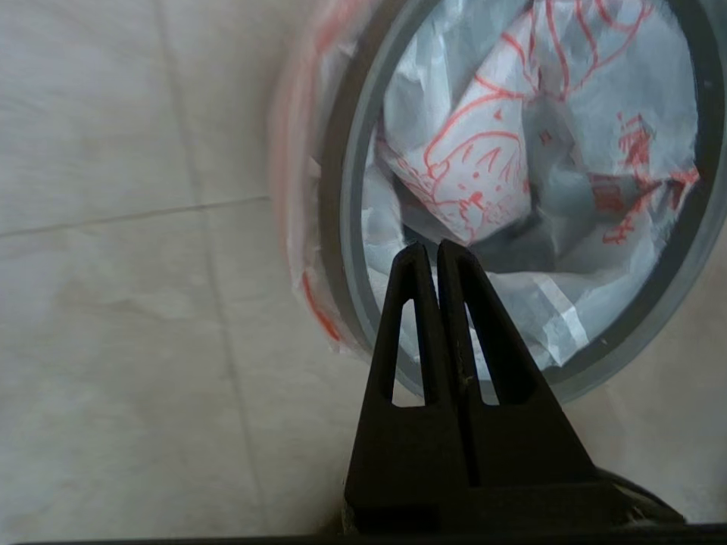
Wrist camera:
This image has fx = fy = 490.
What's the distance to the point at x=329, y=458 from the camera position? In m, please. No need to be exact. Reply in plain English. From where the picture was taken, the point at x=329, y=458 is about 0.62 m away.
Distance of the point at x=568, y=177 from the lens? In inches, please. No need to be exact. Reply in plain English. The distance between the lens and the point at x=568, y=177 is 13 in.
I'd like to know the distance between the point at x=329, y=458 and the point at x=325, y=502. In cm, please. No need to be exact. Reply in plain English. Taking depth into account, the point at x=329, y=458 and the point at x=325, y=502 are 7 cm apart.
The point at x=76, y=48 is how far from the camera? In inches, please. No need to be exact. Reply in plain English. The point at x=76, y=48 is at a depth of 16 in.
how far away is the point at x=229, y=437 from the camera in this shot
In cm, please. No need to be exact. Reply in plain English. Along the camera's viewing axis, the point at x=229, y=437 is 56 cm out.
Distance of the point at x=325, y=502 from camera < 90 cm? yes
